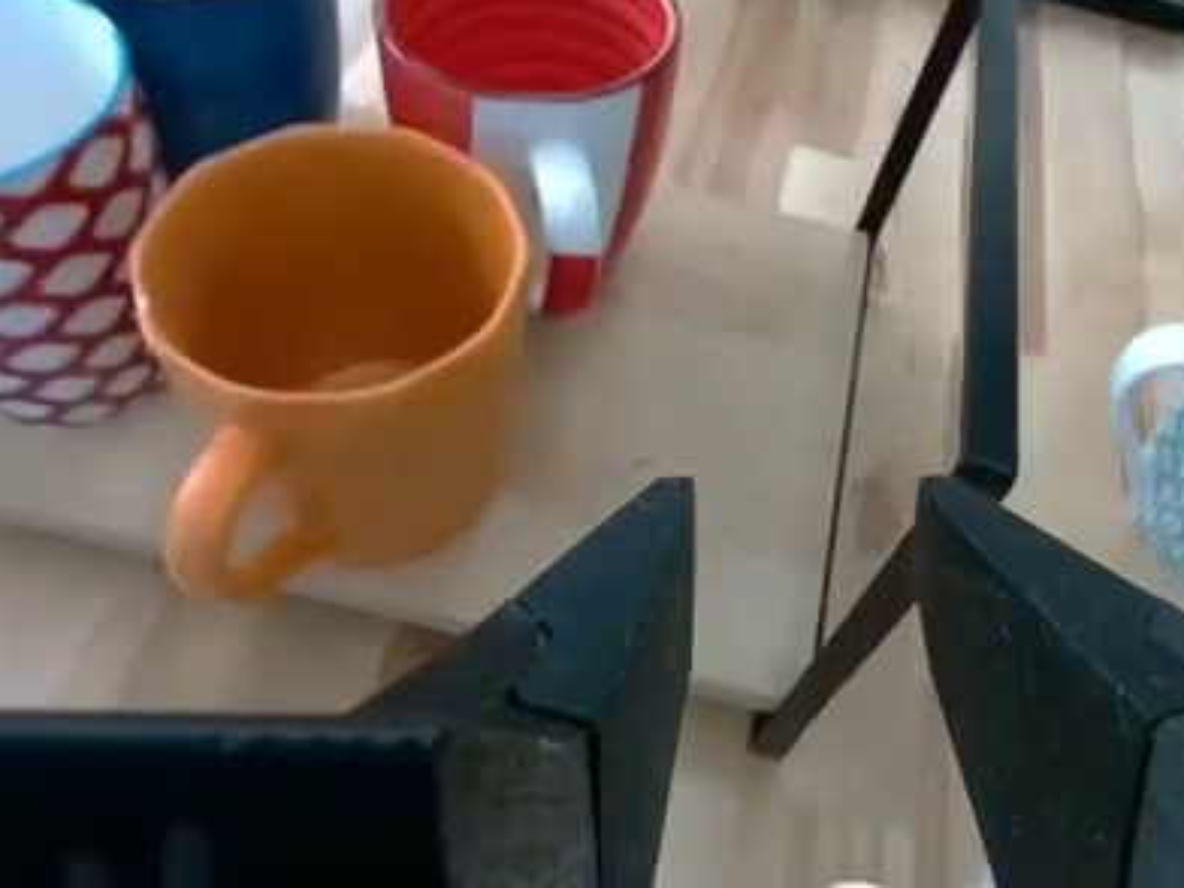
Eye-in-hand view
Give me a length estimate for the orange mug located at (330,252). 11.8 centimeters
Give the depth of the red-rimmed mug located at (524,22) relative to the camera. 32.1 centimeters
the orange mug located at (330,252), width 7.5 centimeters
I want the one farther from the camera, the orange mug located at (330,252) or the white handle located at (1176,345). the white handle
